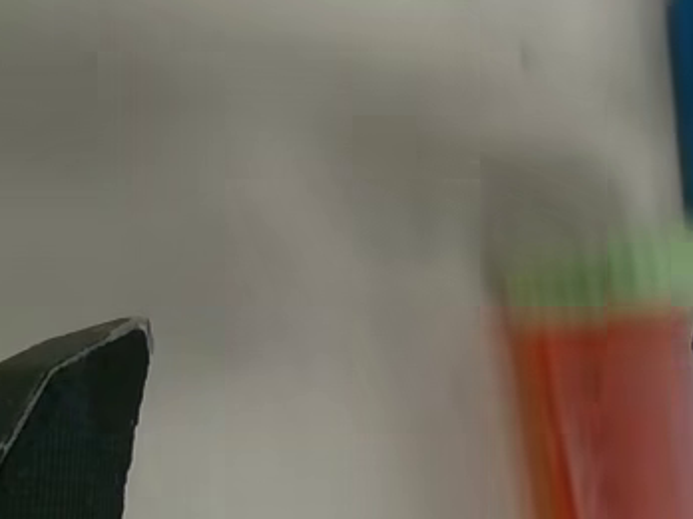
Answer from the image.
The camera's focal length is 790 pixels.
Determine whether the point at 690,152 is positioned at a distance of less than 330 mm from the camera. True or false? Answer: True.
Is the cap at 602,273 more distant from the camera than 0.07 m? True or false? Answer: True.
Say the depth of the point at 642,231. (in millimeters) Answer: 154 mm.
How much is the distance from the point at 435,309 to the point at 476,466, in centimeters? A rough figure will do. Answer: 3 cm.
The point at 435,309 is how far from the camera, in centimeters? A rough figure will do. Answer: 14 cm.
